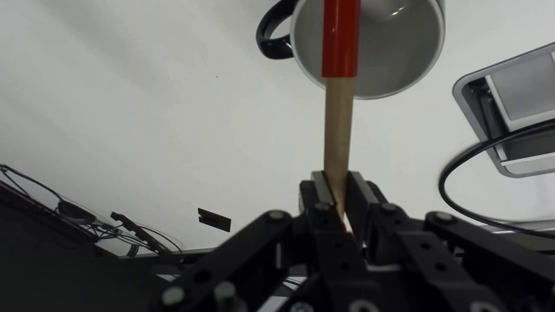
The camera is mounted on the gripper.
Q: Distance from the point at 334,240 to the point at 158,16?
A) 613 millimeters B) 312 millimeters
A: B
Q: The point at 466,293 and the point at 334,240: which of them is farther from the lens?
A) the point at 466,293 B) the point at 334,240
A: B
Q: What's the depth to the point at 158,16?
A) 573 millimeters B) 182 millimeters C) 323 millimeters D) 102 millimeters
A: C
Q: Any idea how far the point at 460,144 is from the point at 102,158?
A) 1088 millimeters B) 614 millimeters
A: B
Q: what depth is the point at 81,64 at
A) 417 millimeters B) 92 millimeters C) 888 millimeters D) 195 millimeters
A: A
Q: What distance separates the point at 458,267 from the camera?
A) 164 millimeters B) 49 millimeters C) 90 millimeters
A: C
